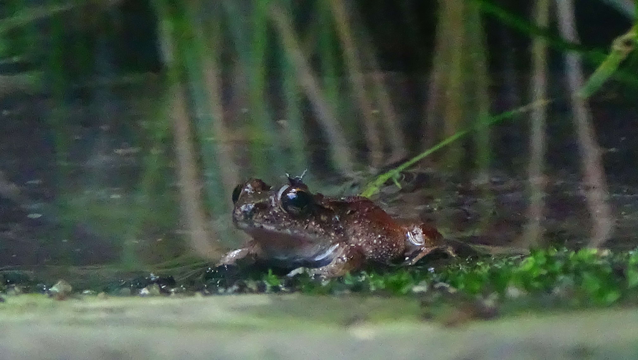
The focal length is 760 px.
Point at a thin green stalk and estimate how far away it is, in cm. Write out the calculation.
Location: (442, 144)
Edge pixels: (362, 192), (545, 100)
Size in the image = √((545 − 362)² + (192 − 100)²) = 205 px
Physical size ≈ 4.9 cm
Depth = focal length × physical size / size in the image = 760 × 4.9 / 205 = 18.2 cm
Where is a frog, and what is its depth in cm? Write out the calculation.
Location: (322, 231)
Edge pixels: (232, 217), (452, 250)
Size in the image = √((452 − 232)² + (250 − 217)²) = 222 px
Physical size ≈ 4.5 cm
Depth = focal length × physical size / size in the image = 760 × 4.5 / 222 = 15.4 cm
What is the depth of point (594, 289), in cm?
10.0
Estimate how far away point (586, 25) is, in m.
0.212
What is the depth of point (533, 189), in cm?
17.6
